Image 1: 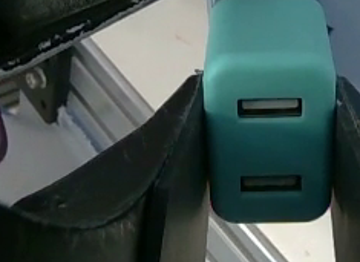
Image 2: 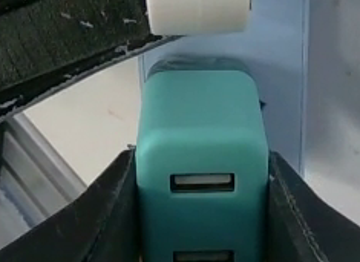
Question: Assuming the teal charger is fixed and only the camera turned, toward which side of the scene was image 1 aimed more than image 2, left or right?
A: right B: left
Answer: B

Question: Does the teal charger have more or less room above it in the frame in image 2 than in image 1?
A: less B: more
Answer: B

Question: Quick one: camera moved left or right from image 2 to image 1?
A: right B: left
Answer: B

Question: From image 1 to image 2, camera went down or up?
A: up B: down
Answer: A

